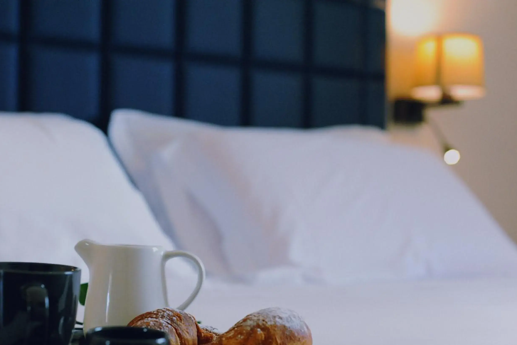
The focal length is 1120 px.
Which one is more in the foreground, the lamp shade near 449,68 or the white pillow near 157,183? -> the white pillow
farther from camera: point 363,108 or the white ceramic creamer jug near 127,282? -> point 363,108
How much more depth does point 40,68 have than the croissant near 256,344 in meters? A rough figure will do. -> 1.2 meters
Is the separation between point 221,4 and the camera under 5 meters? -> yes
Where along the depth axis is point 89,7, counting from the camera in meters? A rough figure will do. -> 2.2 meters
